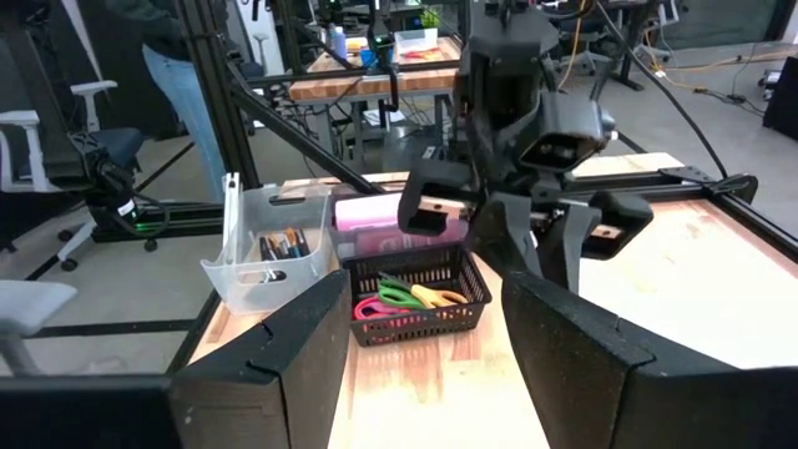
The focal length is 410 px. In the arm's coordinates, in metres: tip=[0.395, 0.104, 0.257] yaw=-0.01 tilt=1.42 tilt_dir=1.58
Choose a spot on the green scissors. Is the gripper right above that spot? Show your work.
Green scissors: pixel (394, 294)
Spot straight below the gripper: below the image
Offset right in the image ≈ -0.045 m
Offset up in the image ≈ 0.290 m
Image right, in the arm's axes = (cos(yaw), sin(yaw)) = (cos(-0.01), sin(-0.01)) = (1.000, -0.010)
Image up, in the arm's axes = (-sin(yaw), cos(yaw)) = (0.010, 1.000)
Move = offset right * image right + offset up * image up = -0.045 * (1.000, -0.010) + 0.290 * (0.010, 1.000) = (-0.042, 0.290) m
Goal = tip + move = (0.395, 0.104) + (-0.042, 0.290) = (0.353, 0.394) m
Length of the move = sqrt((-0.042)^2 + 0.290^2) = 0.293 m
Lined up (within 0.02 m)? 0.293 >= 0.02, so no
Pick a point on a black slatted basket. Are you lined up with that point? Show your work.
Black slatted basket: pixel (439, 267)
Spot straight below the gripper: below the image
Offset right in the image ≈ 0.012 m
Offset up in the image ≈ 0.331 m
Image right, in the arm's axes = (cos(yaw), sin(yaw)) = (cos(-0.01), sin(-0.01)) = (1.000, -0.010)
Image up, in the arm's axes = (-sin(yaw), cos(yaw)) = (0.010, 1.000)
Move = offset right * image right + offset up * image up = 0.012 * (1.000, -0.010) + 0.331 * (0.010, 1.000) = (0.015, 0.331) m
Goal = tip + move = (0.395, 0.104) + (0.015, 0.331) = (0.410, 0.435) m
Length of the move = sqrt(0.015^2 + 0.331^2) = 0.331 m
Lined up (within 0.02 m)? 0.331 >= 0.02, so no
